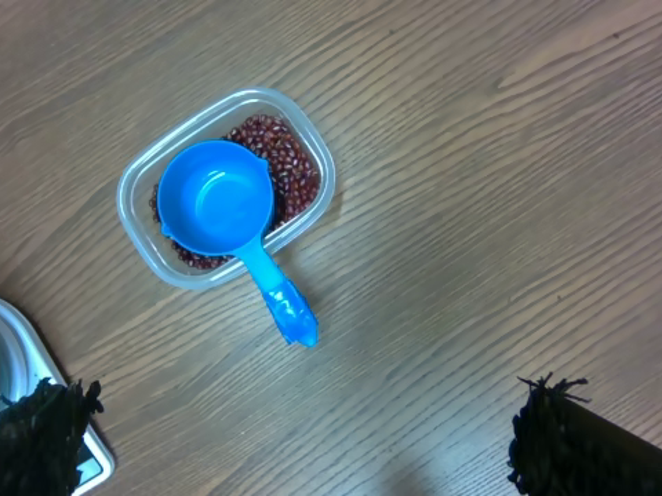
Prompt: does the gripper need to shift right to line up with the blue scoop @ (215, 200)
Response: no

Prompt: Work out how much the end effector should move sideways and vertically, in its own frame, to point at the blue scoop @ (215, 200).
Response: 7.7 cm to the left, 4.9 cm down

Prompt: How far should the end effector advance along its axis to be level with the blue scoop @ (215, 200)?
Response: 28.3 cm

